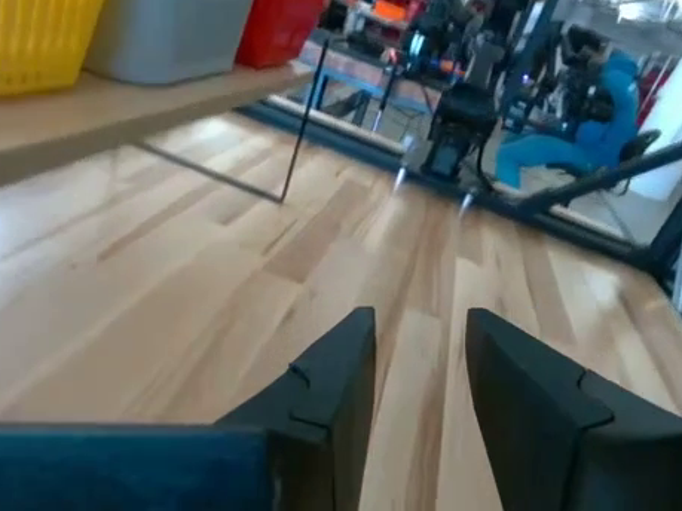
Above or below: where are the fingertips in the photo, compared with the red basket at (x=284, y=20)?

below

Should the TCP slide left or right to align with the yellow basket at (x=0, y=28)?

left

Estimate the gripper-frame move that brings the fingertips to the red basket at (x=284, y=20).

left by 8.8 centimeters, then up by 9.4 centimeters, then forward by 30.6 centimeters

